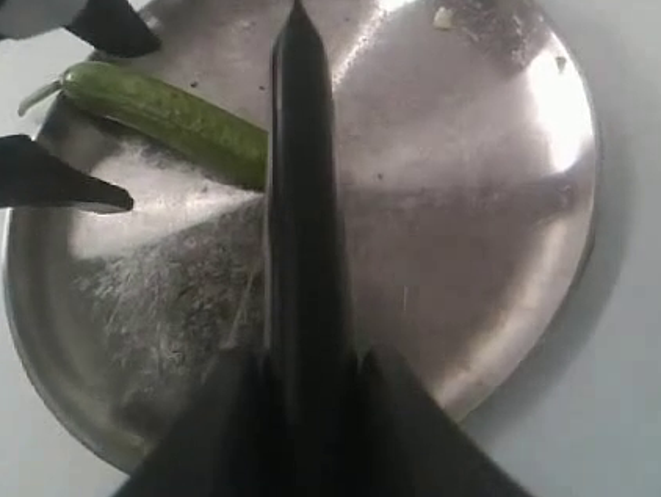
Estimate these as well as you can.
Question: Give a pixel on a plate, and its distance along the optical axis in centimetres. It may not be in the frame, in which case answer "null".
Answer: (498, 199), 32.6 cm

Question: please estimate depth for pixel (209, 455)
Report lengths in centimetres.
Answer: 8.6 cm.

